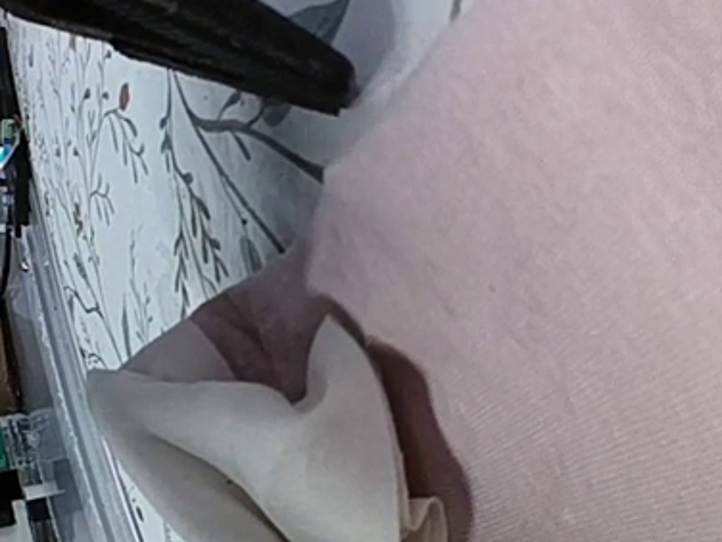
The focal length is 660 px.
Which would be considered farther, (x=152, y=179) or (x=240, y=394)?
(x=152, y=179)

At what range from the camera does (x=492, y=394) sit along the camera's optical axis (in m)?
0.065

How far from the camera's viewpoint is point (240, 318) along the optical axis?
105mm

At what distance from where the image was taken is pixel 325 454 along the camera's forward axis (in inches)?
2.68

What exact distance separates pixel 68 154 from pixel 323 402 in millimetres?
229

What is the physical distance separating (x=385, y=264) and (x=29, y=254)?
39.0 cm

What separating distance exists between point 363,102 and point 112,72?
0.427 feet

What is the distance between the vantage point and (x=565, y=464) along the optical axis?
2.30 inches

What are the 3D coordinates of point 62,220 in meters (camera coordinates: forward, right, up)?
(0.280, -0.138, 0.024)

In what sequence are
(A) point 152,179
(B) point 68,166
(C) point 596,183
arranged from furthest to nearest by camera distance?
(B) point 68,166 → (A) point 152,179 → (C) point 596,183

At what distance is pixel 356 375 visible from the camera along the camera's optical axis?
7.2 cm

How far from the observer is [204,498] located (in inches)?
3.44

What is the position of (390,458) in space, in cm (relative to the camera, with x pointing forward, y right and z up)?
(6.7, 0.3, -2.0)

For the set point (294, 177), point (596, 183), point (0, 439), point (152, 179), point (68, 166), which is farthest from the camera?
point (0, 439)

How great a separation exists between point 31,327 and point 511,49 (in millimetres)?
469

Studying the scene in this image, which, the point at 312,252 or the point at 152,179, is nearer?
the point at 312,252

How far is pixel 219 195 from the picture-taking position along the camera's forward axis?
0.403 ft

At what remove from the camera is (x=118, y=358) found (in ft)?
0.716

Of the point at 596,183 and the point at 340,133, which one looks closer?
the point at 596,183

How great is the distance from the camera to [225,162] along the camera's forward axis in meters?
0.119

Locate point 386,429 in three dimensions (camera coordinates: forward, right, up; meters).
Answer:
(0.069, 0.003, -0.017)

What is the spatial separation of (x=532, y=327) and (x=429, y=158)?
22 millimetres
